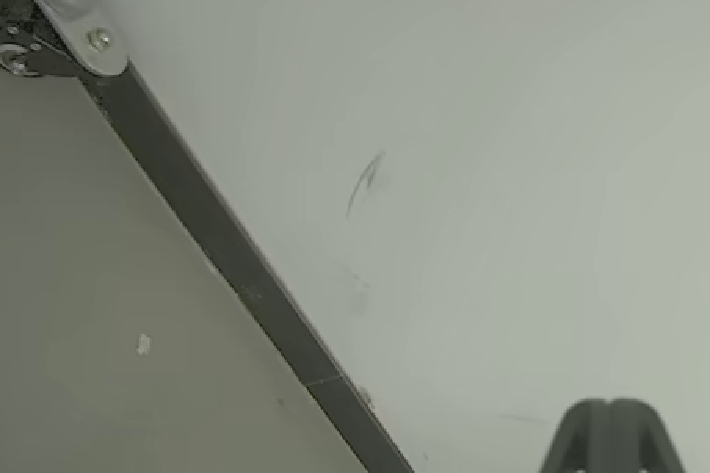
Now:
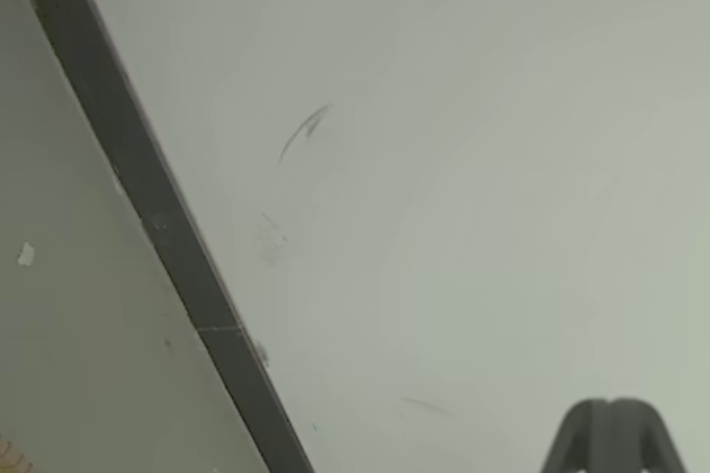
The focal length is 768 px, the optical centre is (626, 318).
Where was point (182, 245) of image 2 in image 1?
[277, 310]
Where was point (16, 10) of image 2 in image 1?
[94, 126]
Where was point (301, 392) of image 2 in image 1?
[409, 427]
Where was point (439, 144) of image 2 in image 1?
[489, 171]
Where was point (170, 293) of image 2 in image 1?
[275, 356]
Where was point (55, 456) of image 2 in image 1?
out of view
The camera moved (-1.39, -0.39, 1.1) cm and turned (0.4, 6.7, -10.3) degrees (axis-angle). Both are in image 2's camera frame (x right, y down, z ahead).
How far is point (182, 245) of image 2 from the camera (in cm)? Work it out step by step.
Match in image 1: (277, 310)
Lens distortion: too large to triangulate
Estimated depth ≈ 63.5 cm
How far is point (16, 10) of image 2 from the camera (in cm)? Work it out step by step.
Match in image 1: (94, 126)
Lens distortion: too large to triangulate
Estimated depth ≈ 52.3 cm
